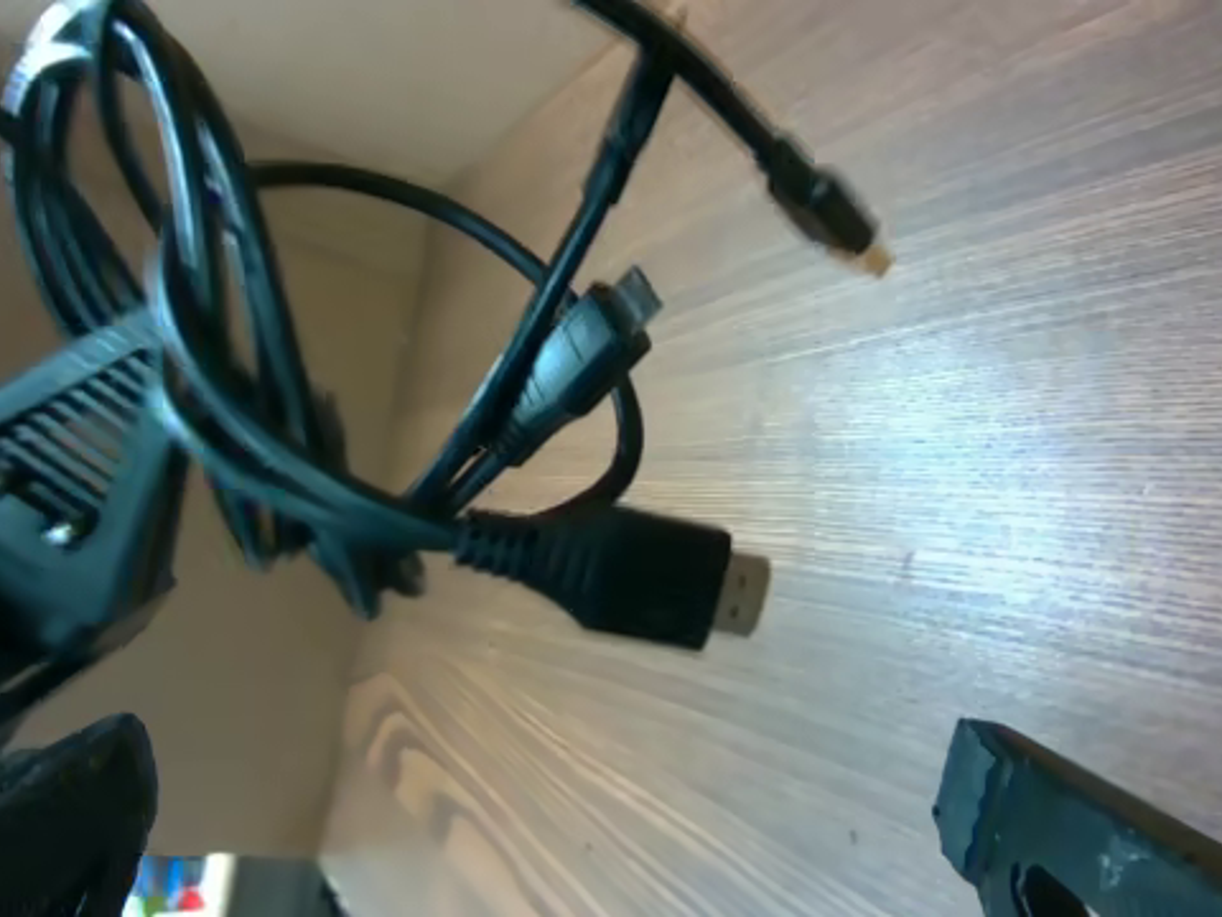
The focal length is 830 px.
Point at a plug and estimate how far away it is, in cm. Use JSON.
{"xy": [647, 574], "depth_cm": 13.7}
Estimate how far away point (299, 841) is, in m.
0.924
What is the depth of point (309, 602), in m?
0.930
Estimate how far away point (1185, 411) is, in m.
0.255
